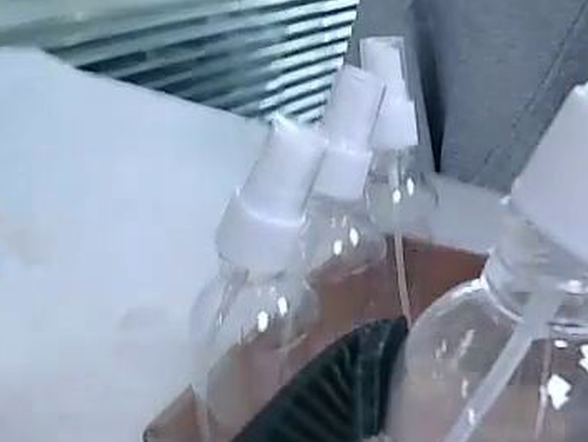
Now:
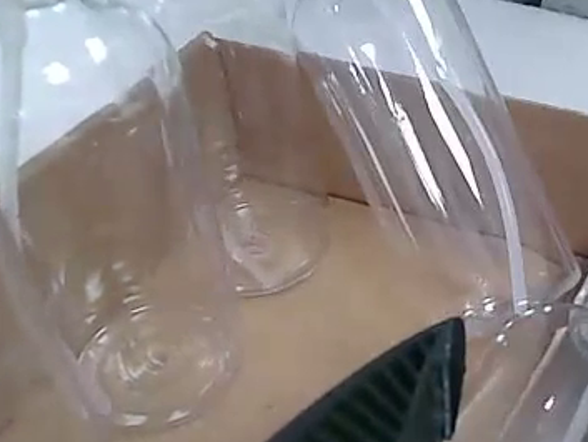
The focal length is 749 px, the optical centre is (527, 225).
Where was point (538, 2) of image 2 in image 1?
hidden
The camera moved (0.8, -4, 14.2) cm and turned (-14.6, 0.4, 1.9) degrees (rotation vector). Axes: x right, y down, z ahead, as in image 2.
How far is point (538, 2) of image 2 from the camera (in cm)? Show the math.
Same point in image 1: hidden, so can't triangulate
Depth by eye ≈ 37.9 cm
